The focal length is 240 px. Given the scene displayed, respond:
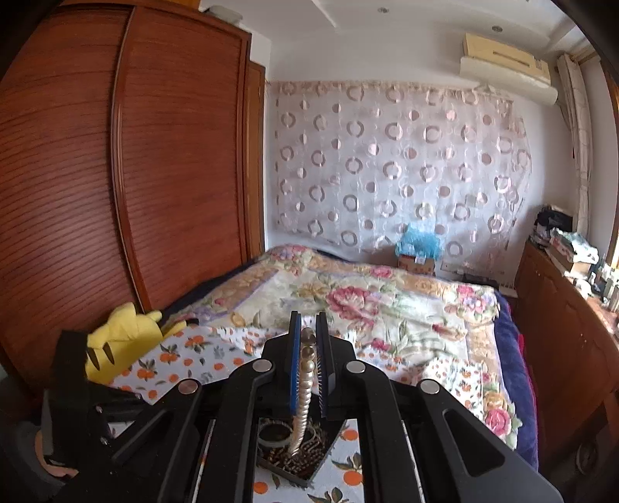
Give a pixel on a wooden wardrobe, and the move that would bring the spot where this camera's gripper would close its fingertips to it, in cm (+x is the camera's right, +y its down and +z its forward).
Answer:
(116, 174), offset (-67.5, -34.0, 46.6)

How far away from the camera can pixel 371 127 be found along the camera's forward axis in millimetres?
1658

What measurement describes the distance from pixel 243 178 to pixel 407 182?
1265 millimetres

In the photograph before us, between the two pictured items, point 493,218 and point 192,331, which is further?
point 493,218

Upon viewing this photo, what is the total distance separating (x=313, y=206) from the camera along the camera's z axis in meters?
2.150

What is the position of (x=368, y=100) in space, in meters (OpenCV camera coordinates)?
(0.492, -1.298, 1.570)

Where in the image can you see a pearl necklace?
[304, 391]

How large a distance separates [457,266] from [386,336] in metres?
1.298

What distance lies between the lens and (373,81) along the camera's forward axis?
1481mm

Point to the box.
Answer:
(271,461)

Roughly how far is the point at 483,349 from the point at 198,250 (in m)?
1.380

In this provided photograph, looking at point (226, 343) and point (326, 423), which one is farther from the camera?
point (226, 343)

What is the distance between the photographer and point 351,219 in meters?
2.044

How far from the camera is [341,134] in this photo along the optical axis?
1780 mm

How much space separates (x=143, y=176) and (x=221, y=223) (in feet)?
1.730

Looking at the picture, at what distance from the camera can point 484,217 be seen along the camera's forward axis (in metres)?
1.492

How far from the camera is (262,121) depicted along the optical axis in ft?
6.430

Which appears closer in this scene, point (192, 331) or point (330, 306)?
point (192, 331)

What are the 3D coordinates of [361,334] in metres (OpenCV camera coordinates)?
(0.208, 0.288, 0.890)

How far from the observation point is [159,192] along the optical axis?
2.638ft
